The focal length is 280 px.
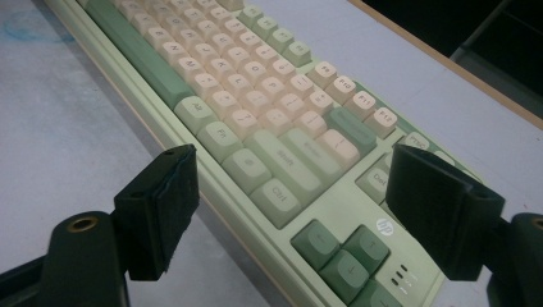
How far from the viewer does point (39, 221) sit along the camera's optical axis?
0.129m

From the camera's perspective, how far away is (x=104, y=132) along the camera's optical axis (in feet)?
0.551

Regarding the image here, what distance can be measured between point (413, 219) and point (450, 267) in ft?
0.058

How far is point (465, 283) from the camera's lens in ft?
0.571

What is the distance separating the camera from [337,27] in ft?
1.174

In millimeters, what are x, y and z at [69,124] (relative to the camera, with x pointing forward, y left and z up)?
(165, 120, 17)

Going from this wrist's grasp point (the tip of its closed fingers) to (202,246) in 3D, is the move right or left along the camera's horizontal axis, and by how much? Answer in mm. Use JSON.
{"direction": "left", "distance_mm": 44}

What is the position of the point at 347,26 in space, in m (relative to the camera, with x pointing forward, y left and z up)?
(0.371, -0.103, 0.170)

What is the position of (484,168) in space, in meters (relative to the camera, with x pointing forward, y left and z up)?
(0.257, -0.199, -0.014)

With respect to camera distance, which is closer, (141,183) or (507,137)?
(141,183)

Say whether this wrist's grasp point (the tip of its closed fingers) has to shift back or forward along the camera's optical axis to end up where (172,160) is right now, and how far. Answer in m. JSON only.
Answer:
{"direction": "back", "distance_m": 0.029}

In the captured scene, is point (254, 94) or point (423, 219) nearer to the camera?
point (423, 219)

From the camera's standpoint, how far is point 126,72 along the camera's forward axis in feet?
0.579

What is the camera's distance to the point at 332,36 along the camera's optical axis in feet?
1.110

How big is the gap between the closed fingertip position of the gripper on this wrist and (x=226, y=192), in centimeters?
4.6

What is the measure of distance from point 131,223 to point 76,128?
0.437 feet

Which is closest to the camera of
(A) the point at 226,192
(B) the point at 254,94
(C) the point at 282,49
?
(A) the point at 226,192

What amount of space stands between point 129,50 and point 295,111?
11.5 cm

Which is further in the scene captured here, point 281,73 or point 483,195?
point 281,73

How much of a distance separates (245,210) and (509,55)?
5.432 feet

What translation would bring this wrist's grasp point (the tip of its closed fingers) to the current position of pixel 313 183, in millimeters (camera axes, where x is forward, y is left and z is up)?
(37, -14, -10)

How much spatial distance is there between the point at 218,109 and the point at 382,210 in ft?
0.368

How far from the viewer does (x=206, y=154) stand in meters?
0.153

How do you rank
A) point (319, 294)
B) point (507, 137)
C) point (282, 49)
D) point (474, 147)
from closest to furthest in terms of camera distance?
point (319, 294) < point (282, 49) < point (474, 147) < point (507, 137)

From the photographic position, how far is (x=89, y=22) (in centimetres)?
19.5

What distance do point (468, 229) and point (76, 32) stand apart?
25.7cm

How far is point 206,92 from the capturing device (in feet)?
0.570
